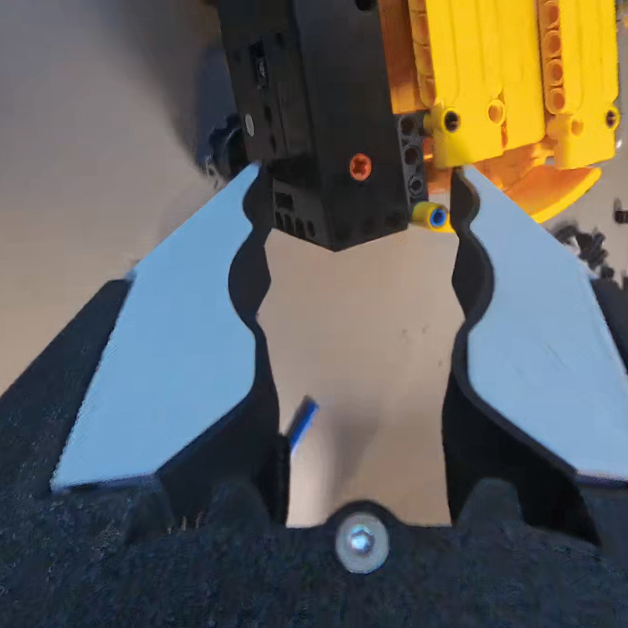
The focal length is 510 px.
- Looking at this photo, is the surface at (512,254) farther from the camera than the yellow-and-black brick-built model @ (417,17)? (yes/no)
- No.
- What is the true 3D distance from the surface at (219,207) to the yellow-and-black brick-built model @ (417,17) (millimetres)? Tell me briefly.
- Straight-line distance, the surface at (219,207) to the yellow-and-black brick-built model @ (417,17): 69 millimetres.
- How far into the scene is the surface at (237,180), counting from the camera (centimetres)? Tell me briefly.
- The surface at (237,180) lies at roughly 12.0 centimetres from the camera.
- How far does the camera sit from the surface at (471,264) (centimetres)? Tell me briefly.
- Seen from the camera, the surface at (471,264) lies at a depth of 10.0 centimetres.
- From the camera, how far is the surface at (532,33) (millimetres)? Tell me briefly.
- The distance from the camera to the surface at (532,33) is 123 millimetres.
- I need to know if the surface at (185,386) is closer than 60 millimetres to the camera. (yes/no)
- No.
